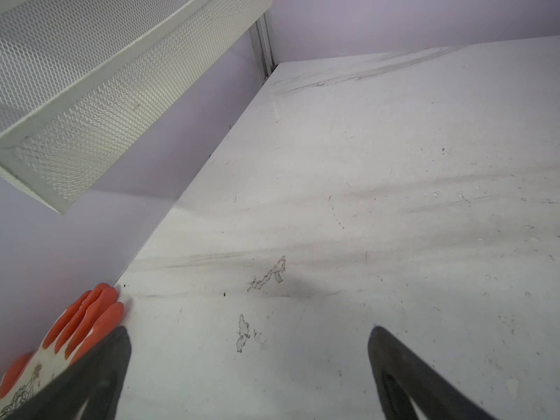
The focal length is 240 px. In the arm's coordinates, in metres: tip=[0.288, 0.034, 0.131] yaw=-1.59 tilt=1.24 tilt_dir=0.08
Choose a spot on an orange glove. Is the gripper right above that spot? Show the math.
Orange glove: at (85, 327)
Spot straight below the gripper: (293, 390)
Error right in the image ≈ -0.198 m
Error up in the image ≈ 0.054 m
Image right, in the arm's axes = (cos(yaw), sin(yaw)) = (cos(-1.59), sin(-1.59)) = (-0.019, -1.000)
Image up, in the arm's axes = (-sin(yaw), cos(yaw)) = (1.000, -0.019)
Move = error right * image right + error up * image up = -0.198 * (-0.019, -1.000) + 0.054 * (1.000, -0.019) = (0.058, 0.197) m
New position = tip + move = (0.288, 0.034) + (0.058, 0.197) = (0.346, 0.231) m
Length of the move = sqrt(0.058^2 + 0.197^2) = 0.205 m
Lined up (within 0.02 m)? 0.205 >= 0.02, so no
